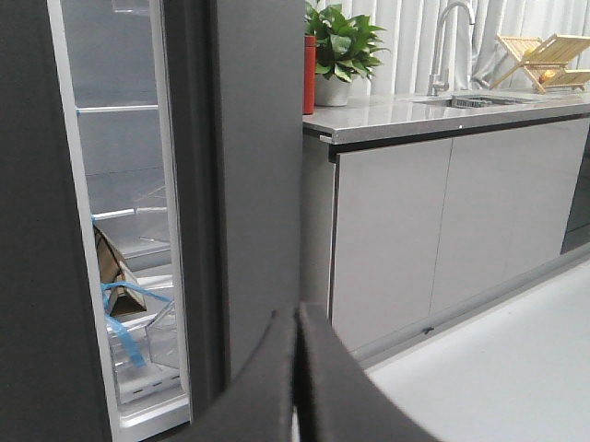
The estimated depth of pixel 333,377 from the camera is 8 cm.
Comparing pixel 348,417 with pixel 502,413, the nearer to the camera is pixel 348,417.
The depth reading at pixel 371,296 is 142 cm.
